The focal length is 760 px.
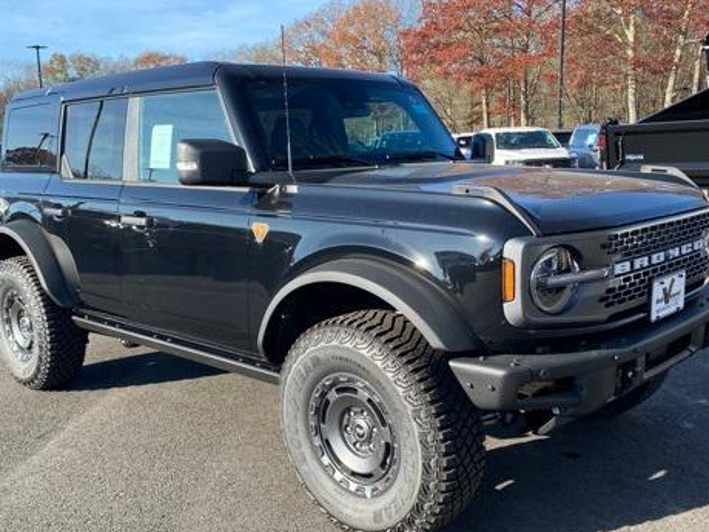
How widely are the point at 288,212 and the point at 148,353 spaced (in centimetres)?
310

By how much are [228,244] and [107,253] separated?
3.65 feet

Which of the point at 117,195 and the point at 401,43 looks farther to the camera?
the point at 401,43

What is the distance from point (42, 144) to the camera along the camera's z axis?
16.7 ft

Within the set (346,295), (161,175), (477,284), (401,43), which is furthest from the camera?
(401,43)

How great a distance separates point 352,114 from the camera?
4159mm

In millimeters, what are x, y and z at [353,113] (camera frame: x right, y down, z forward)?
(-4, -833, 4175)

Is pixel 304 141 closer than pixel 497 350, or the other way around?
pixel 497 350

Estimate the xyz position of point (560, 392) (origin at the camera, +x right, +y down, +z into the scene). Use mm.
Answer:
(753, 463, 2756)

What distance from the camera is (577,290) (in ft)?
9.12

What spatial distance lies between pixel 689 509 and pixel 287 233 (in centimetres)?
210

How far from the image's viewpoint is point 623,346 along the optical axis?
283 cm

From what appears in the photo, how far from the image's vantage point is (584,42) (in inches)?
1149

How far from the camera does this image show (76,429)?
436cm

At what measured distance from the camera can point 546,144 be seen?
17329 millimetres

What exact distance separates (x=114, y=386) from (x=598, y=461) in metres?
3.18

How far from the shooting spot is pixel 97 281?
444cm

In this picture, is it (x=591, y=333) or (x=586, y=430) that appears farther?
(x=586, y=430)

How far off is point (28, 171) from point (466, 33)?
27.7 meters

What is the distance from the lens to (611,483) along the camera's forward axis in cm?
348

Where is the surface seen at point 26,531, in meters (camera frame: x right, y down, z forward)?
(-1.40, 1.14, 3.21)

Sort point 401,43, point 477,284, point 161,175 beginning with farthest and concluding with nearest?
point 401,43
point 161,175
point 477,284

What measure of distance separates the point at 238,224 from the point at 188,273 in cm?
46
